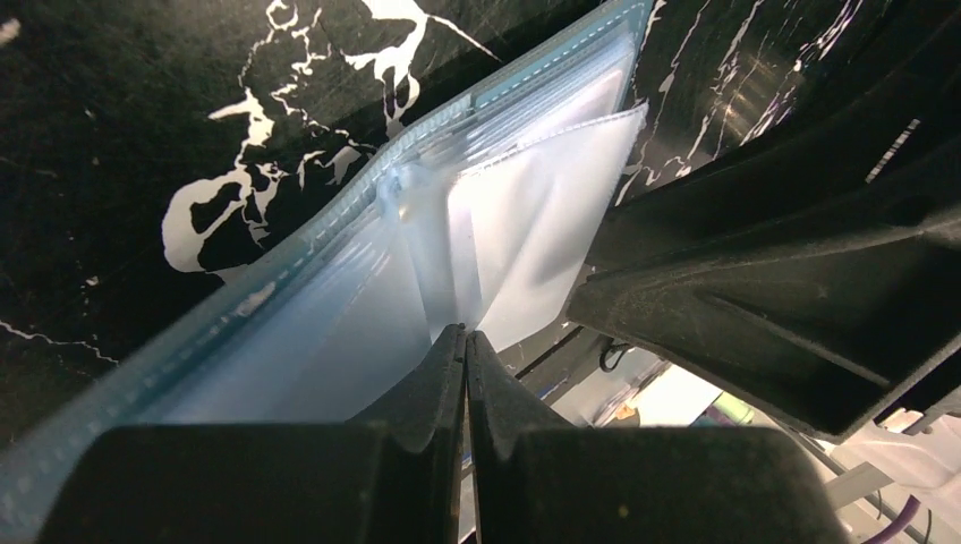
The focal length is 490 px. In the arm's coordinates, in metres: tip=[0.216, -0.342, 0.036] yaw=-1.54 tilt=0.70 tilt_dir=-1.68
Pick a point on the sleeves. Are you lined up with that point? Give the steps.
Sleeves: pixel (340, 307)
Spot straight below the gripper: (431, 300)
Gap right in the picture ≈ -0.029 m
Gap up in the picture ≈ 0.033 m
Picture right, in the arm's axes = (cos(yaw), sin(yaw)) = (cos(-1.54), sin(-1.54)) = (0.031, -1.000)
Picture up, in the arm's axes = (-sin(yaw), cos(yaw)) = (1.000, 0.031)
Move = gap right * picture right + gap up * picture up = -0.029 * (0.031, -1.000) + 0.033 * (1.000, 0.031) = (0.032, 0.030) m
Target = tip + move = (0.216, -0.342) + (0.032, 0.030) = (0.248, -0.312) m
Length of the move = sqrt(0.032^2 + 0.030^2) = 0.044 m
Lined up (within 0.02 m)? 0.044 >= 0.02, so no
